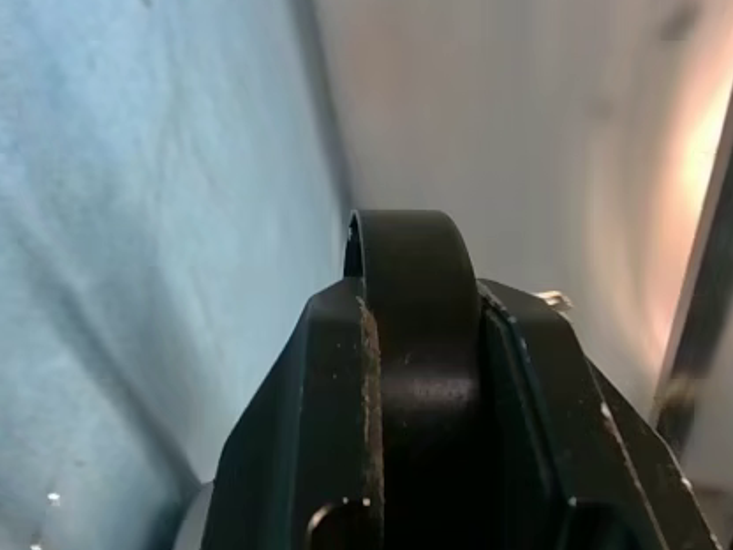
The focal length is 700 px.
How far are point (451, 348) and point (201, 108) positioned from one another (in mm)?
296

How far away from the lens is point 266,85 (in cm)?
49.9

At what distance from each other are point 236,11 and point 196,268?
19.9cm

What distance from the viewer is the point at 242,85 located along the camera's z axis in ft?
1.420

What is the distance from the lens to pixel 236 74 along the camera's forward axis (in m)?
0.420

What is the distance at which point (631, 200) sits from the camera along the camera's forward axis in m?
0.906

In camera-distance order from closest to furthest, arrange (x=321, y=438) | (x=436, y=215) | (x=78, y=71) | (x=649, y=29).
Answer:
(x=321, y=438) → (x=436, y=215) → (x=78, y=71) → (x=649, y=29)

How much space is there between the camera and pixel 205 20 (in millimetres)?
365

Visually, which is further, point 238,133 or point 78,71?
point 238,133

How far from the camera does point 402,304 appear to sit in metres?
0.085

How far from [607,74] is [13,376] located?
2.495ft

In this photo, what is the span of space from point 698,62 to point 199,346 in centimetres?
66.7

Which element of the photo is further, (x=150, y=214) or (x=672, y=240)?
(x=672, y=240)

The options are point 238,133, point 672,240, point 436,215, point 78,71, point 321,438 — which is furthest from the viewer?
point 672,240

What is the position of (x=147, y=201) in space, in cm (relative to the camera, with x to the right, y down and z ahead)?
(-8.5, -2.8, 26.7)

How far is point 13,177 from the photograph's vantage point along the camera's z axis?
18.3 cm

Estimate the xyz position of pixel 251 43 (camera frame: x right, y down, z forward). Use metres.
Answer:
(-0.078, -0.157, 0.461)

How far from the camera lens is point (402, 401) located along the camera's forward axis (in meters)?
0.079

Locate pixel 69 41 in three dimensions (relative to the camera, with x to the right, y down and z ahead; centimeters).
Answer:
(-9.5, -7.5, 21.7)

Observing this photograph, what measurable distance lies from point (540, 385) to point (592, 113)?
0.830 meters

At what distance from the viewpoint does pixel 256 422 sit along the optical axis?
7.1 centimetres

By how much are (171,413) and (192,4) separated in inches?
8.01

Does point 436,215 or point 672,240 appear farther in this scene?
point 672,240
